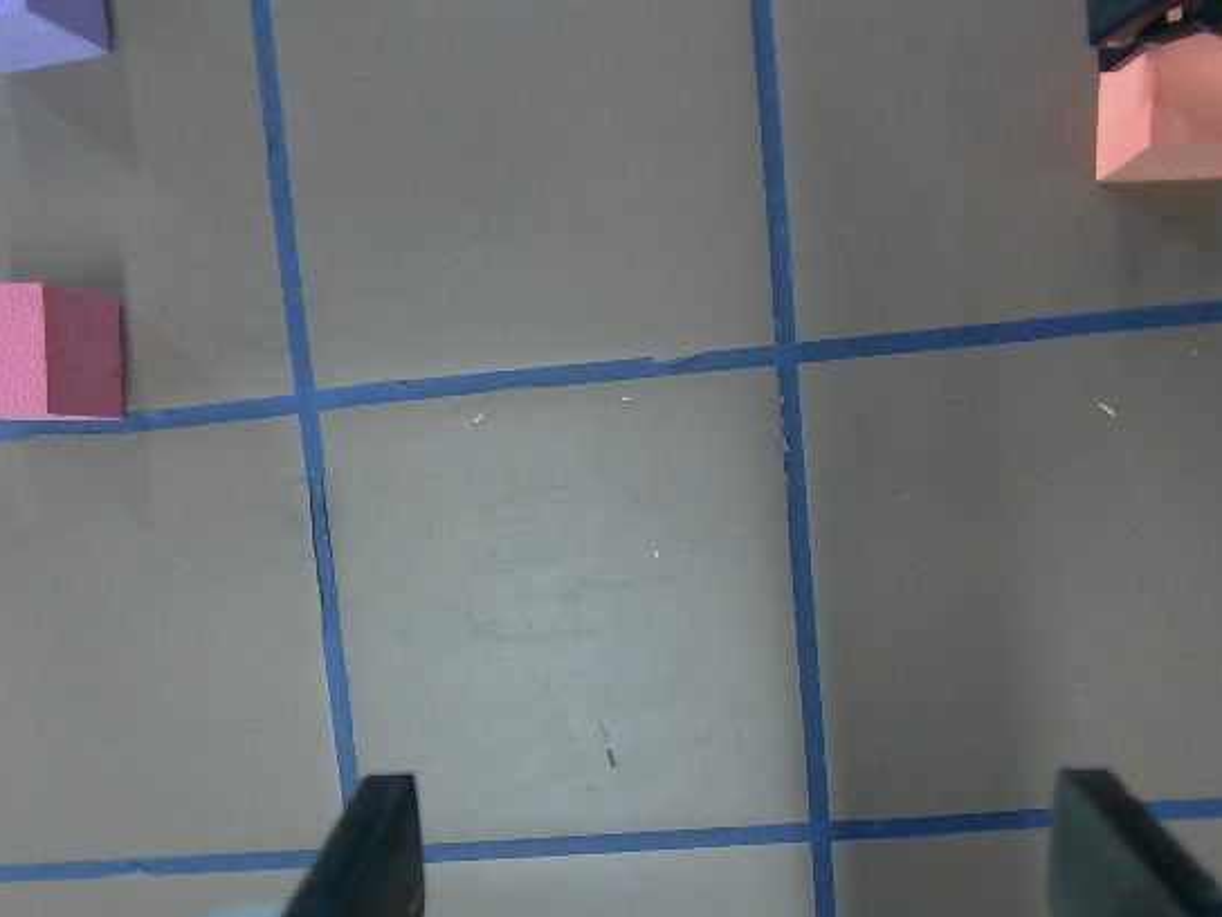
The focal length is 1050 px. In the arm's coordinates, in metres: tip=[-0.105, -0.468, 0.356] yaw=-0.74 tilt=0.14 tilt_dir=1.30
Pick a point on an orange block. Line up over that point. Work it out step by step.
Orange block: pixel (1207, 106)
Spot straight below the gripper: (745, 553)
Gap right in the picture ≈ 0.185 m
Gap up in the picture ≈ 0.186 m
Picture right, in the arm's axes = (cos(yaw), sin(yaw)) = (cos(-0.74), sin(-0.74)) = (0.738, -0.674)
Picture up, in the arm's axes = (-sin(yaw), cos(yaw)) = (0.674, 0.738)
Move = gap right × picture right + gap up × picture up = 0.185 × (0.738, -0.674) + 0.186 × (0.674, 0.738) = (0.262, 0.013) m
Goal = tip + move = (-0.105, -0.468) + (0.262, 0.013) = (0.157, -0.455) m
Length of the move = √(0.262² + 0.013²) = 0.262 m
Lined up already (within 0.02 m)? 0.262 ≥ 0.02, so no
